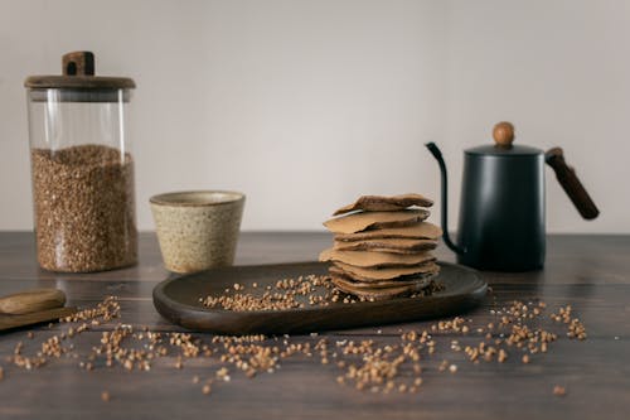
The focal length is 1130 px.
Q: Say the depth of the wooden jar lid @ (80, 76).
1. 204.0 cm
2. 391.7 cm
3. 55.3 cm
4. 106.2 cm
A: 4
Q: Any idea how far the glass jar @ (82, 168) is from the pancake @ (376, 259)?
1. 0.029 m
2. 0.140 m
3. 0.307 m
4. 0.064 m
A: 3
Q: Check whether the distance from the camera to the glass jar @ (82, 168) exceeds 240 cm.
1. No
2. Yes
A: 1
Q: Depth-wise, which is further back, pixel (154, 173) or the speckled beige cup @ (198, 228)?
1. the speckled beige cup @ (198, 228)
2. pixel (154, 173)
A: 2
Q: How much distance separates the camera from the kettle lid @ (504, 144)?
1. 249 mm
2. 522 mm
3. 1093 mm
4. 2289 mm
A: 3
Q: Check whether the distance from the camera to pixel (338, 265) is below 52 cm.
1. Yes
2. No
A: 2
